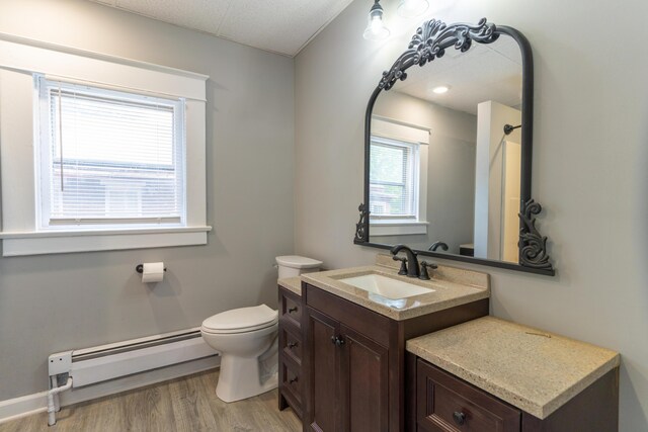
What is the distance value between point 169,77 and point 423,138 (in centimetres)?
178

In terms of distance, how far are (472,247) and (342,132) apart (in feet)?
3.77

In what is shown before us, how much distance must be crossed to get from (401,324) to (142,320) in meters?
1.92

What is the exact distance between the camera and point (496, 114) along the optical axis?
1254 millimetres

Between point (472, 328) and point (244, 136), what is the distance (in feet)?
6.75

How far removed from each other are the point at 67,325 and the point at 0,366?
0.35m

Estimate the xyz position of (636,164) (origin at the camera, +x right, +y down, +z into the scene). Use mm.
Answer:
(920, -152, 903)

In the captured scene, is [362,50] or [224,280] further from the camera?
[224,280]

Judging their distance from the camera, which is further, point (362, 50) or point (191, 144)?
point (191, 144)

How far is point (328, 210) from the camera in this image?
224 cm

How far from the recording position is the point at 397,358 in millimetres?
1019

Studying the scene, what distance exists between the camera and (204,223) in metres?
2.29

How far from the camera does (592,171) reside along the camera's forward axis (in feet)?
3.25

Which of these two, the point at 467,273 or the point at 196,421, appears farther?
the point at 196,421

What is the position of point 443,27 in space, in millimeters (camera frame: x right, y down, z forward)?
(543, -852, 1387)

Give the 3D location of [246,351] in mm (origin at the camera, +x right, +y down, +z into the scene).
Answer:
(-492, 863, 1949)

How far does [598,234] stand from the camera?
984 millimetres

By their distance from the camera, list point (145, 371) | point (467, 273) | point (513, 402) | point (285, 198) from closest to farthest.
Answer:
point (513, 402) → point (467, 273) → point (145, 371) → point (285, 198)

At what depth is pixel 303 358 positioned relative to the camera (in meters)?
1.55

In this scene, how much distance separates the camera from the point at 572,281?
3.43ft

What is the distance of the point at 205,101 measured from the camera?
2262mm

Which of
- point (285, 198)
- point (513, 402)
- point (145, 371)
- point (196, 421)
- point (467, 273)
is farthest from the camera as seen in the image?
point (285, 198)

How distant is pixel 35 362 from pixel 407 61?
2.76m
